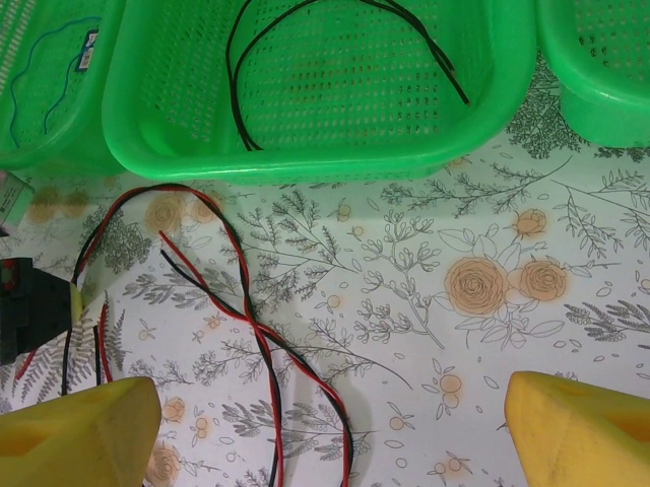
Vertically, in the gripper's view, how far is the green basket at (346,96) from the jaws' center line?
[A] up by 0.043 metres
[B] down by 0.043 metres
[A] up by 0.043 metres
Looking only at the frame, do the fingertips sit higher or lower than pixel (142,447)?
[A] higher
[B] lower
[A] higher
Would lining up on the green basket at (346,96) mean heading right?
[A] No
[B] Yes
[B] Yes
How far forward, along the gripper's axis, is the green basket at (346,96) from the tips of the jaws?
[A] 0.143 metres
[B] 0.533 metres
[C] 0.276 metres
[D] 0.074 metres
[C] 0.276 metres
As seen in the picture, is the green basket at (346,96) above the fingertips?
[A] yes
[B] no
[A] yes
